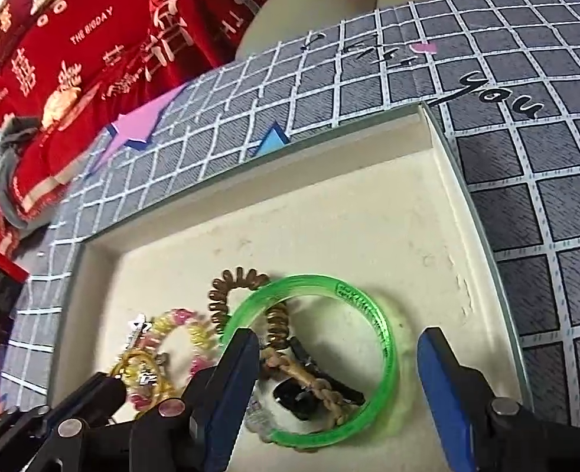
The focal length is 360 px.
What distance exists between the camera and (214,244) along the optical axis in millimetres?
240

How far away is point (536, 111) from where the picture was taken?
178 millimetres

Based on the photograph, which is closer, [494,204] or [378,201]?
[494,204]

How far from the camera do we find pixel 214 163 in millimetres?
297

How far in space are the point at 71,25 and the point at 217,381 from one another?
6.133ft

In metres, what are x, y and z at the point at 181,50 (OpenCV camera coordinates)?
(-0.269, -0.434, 0.755)

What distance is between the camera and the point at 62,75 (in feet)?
4.73

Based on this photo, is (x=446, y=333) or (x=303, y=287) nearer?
(x=446, y=333)

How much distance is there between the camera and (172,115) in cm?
40.6

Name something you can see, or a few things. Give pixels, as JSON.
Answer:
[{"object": "green bangle", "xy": [346, 363]}]

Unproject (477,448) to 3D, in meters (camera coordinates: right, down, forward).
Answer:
(0.038, 0.045, 0.059)

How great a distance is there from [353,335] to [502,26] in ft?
0.91

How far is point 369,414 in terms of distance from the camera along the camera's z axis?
126mm

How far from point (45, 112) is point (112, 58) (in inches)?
18.85

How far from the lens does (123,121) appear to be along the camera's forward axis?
49.9 centimetres

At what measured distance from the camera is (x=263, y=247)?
217mm

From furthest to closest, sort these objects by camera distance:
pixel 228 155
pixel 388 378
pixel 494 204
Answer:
pixel 228 155, pixel 494 204, pixel 388 378

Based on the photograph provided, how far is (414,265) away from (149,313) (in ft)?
0.58
